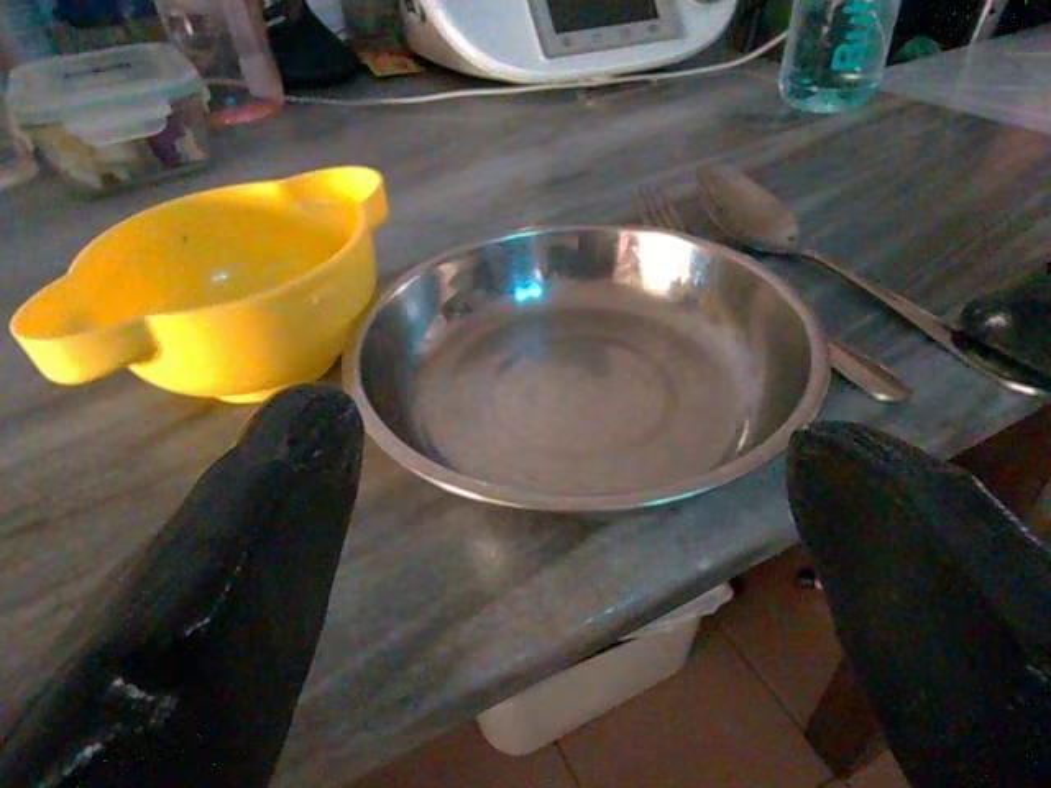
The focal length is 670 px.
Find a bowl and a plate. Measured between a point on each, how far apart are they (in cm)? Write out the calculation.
Bowl: at (207, 279), depth ≈ 28.2 cm
Plate: at (583, 371), depth ≈ 25.5 cm
Difference across the image ≈ 16.3 cm
Depth difference = 28.2 − 25.5 = 2.7 cm
Distance = √(difference across the image² + depth difference²) = √(16.3² + 2.7²) = 16.5 cm
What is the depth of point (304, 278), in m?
0.215
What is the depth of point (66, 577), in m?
0.195
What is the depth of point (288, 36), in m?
0.565
